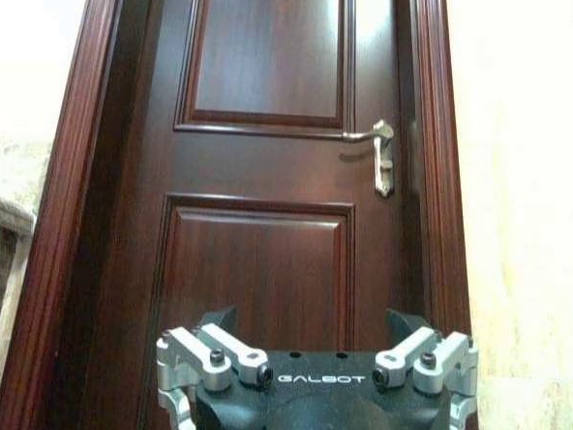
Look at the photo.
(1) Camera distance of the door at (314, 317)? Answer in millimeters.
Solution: ~668 mm.
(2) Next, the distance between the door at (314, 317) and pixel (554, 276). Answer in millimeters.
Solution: ~468 mm.
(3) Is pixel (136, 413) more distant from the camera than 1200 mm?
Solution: Nope.
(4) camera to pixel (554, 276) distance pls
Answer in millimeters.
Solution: ~574 mm.
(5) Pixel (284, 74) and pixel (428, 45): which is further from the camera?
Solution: Pixel (284, 74).
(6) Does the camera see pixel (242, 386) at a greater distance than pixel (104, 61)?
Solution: Nope.
